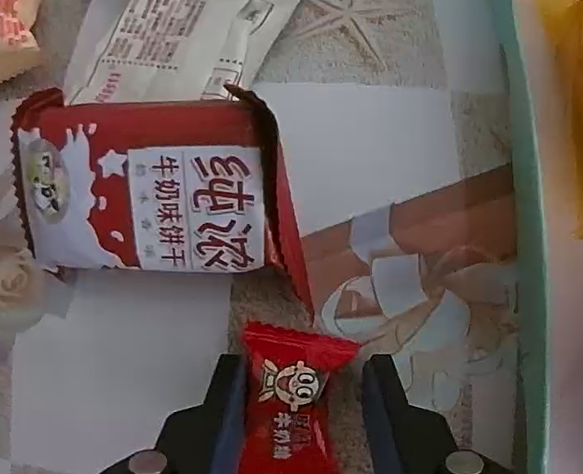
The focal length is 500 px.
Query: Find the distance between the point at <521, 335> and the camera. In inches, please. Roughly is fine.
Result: It's about 5 in away.
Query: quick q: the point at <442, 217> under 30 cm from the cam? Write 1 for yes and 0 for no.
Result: 1
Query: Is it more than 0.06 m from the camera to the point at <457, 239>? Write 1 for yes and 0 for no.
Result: 1
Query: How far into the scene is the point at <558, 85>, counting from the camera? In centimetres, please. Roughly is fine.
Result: Somewhere near 15 cm.
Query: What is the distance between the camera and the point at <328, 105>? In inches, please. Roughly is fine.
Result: I'd estimate 6 in.
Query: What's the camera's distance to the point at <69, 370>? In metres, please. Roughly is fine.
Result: That's 0.13 m.
